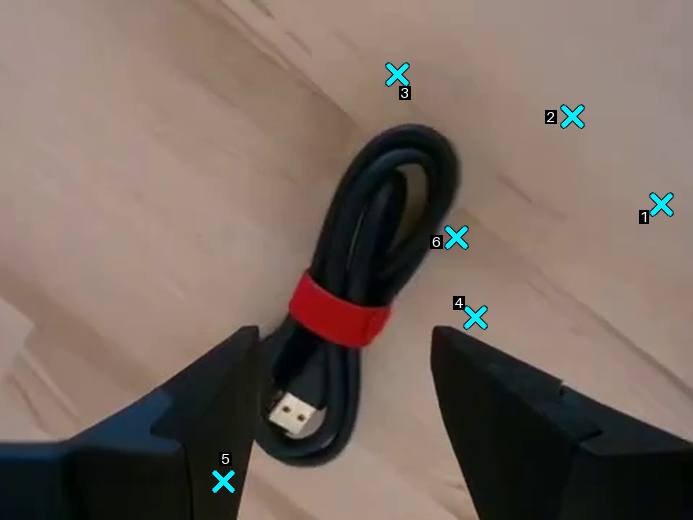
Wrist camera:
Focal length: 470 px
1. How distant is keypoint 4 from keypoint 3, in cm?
8 cm
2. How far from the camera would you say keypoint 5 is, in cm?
7 cm
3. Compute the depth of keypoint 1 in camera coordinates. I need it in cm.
15 cm
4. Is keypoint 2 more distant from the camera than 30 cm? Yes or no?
no
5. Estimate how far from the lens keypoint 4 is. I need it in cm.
16 cm
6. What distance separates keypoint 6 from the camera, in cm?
16 cm
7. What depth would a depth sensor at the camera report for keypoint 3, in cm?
14 cm
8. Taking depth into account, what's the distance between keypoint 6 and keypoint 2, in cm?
5 cm
